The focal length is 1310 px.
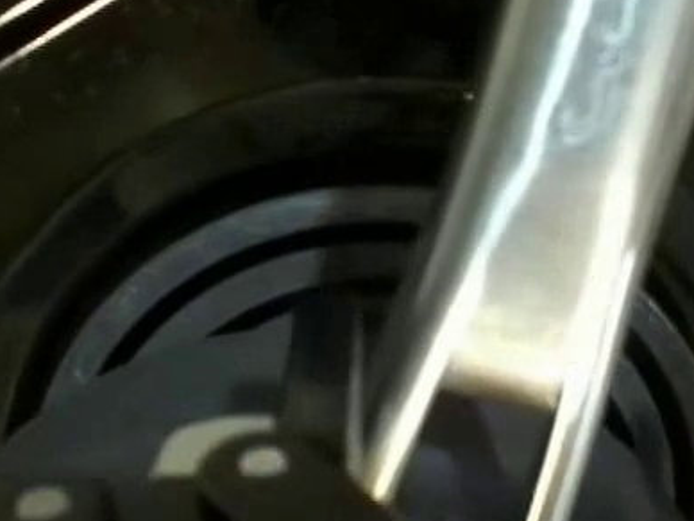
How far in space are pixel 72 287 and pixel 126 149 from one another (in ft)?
0.101

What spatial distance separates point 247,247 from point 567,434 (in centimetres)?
11.3

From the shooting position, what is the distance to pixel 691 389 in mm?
268

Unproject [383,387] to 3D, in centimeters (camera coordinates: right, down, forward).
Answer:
(0.5, 1.5, 16.0)

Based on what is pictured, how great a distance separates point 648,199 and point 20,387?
0.169m

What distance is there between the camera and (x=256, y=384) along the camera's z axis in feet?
0.684

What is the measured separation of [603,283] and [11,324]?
0.520ft

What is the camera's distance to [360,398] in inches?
6.12

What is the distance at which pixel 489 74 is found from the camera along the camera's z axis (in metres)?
0.144

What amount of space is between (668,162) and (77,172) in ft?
0.487

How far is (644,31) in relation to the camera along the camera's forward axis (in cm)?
13.8

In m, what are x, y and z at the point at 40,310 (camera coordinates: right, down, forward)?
(-0.062, 0.010, 0.271)

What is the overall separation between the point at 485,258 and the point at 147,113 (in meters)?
0.125

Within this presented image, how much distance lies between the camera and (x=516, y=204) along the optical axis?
147mm

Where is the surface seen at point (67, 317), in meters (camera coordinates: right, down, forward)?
(-0.057, 0.012, 0.271)

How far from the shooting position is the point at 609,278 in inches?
5.87

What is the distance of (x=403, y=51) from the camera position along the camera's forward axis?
252mm

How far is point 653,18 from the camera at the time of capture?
137mm
